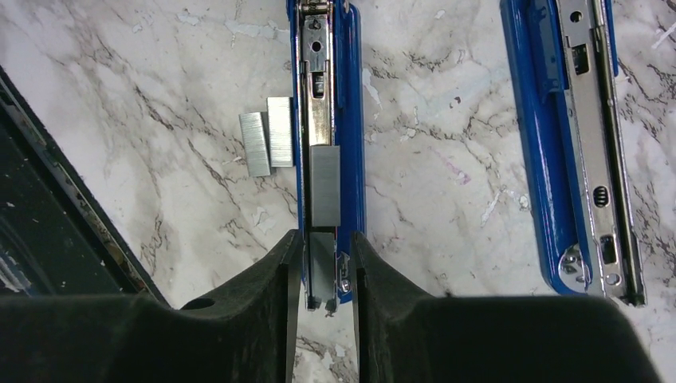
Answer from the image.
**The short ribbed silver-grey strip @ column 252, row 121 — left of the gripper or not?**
yes

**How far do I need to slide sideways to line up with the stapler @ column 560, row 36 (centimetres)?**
right by 8.8

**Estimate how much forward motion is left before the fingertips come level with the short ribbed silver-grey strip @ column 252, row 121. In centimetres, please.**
6.0

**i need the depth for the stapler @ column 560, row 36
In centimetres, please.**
12.9

